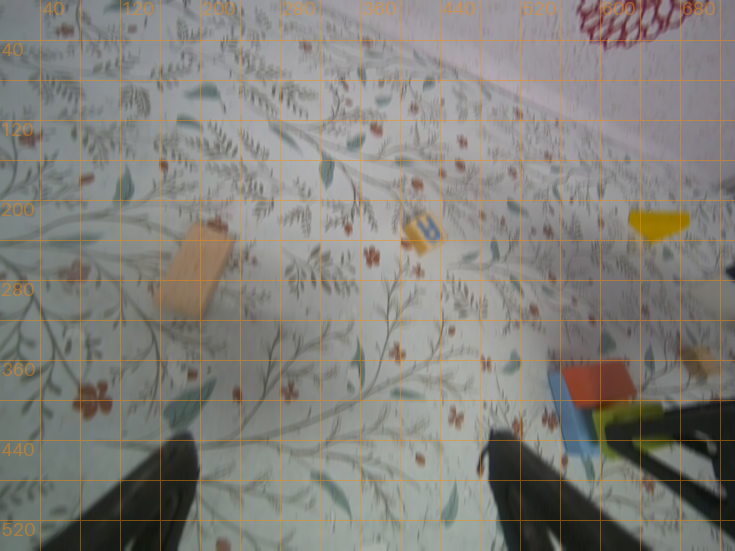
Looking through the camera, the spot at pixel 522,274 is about 0.33 m away.
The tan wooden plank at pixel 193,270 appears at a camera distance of 0.20 m.
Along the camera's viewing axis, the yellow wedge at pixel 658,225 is 0.44 m out.
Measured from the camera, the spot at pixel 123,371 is 0.17 m away.
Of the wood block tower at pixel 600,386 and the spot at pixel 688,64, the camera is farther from the spot at pixel 688,64.
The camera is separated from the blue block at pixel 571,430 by 0.27 m.
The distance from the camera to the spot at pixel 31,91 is 0.22 m.
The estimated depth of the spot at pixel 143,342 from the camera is 0.18 m.
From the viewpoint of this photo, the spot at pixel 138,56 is 0.26 m away.
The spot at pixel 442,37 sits 0.47 m from the camera.
